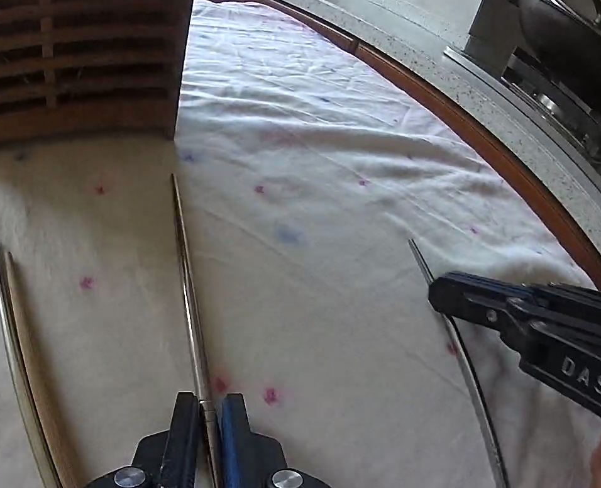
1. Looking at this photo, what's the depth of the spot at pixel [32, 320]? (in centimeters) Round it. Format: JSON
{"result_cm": 12}
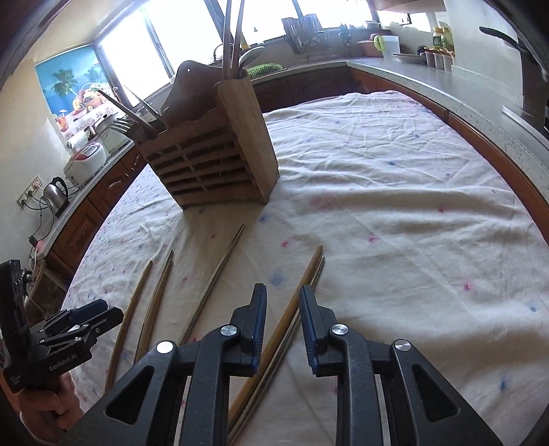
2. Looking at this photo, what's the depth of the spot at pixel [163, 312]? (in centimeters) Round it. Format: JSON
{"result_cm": 17}
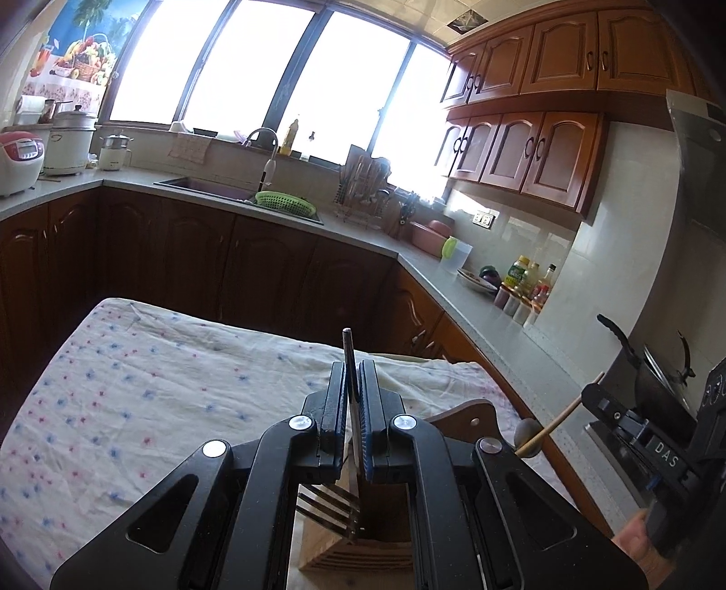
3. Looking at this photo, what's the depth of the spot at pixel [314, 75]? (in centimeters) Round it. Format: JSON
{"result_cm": 138}
